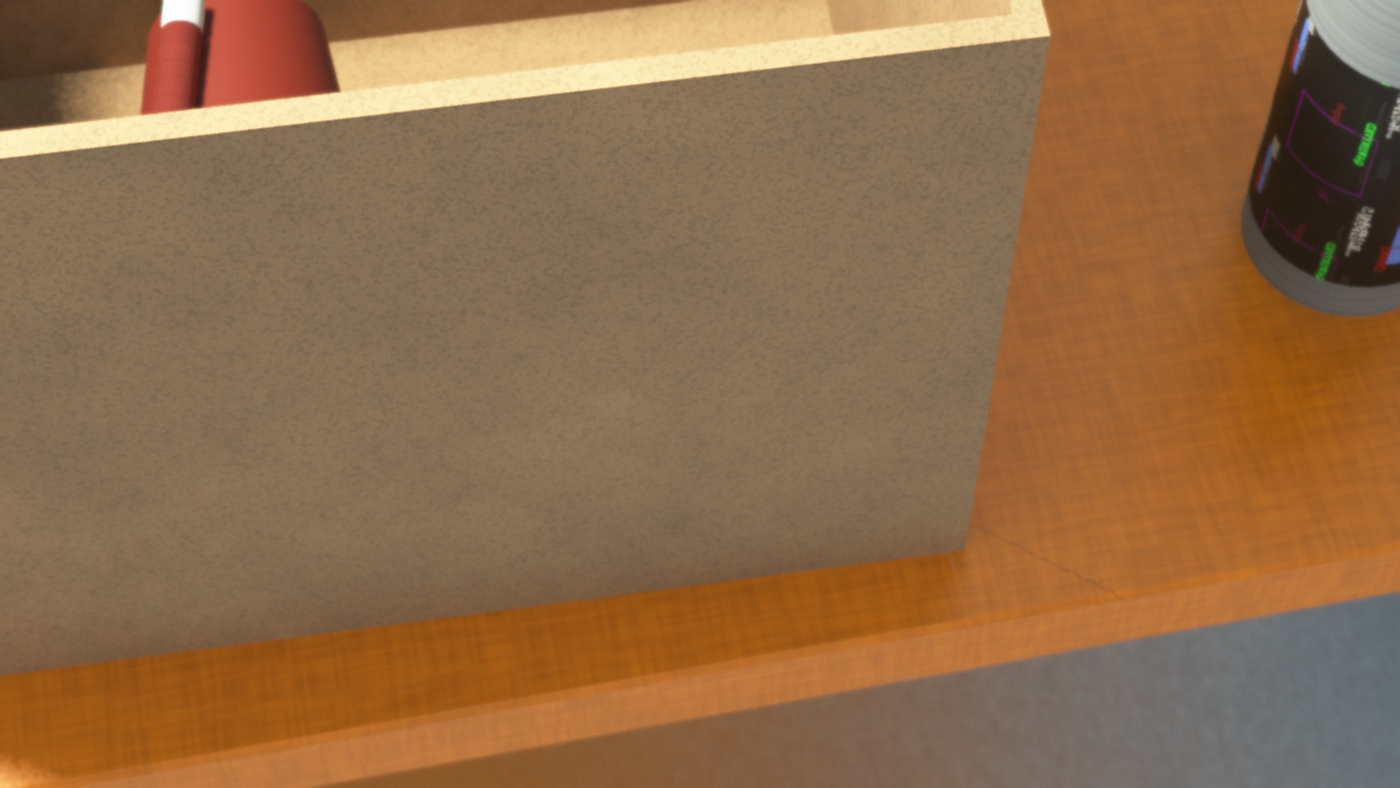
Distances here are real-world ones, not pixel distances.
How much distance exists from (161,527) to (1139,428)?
26.8cm

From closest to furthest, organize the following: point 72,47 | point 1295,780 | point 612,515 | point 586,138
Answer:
point 586,138 → point 612,515 → point 72,47 → point 1295,780

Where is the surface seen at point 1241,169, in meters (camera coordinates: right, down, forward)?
(0.157, -0.065, 0.806)

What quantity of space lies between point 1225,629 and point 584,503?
0.822 meters

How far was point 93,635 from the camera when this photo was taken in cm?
71.3

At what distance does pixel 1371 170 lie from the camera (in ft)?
2.367

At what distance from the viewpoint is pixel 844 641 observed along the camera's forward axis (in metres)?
0.728

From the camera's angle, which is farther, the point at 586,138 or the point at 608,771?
the point at 608,771

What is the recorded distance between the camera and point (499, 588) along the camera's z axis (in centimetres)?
72.2

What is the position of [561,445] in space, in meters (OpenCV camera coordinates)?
(-0.033, 0.012, 0.664)

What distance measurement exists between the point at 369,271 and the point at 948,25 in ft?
0.439

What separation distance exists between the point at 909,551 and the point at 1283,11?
0.724ft

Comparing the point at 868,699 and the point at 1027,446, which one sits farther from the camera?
the point at 868,699

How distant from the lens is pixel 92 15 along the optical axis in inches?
31.56

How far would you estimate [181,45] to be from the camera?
2.415 ft

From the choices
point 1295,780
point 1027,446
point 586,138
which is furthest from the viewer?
point 1295,780

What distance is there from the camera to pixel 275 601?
711 millimetres

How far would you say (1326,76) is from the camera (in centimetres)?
70.6

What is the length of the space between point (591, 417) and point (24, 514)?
0.447 feet

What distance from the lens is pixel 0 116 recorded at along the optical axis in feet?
2.670

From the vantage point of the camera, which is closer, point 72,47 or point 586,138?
point 586,138

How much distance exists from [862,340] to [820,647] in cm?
11.6

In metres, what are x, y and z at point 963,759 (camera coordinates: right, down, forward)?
(0.134, 0.186, 1.410)
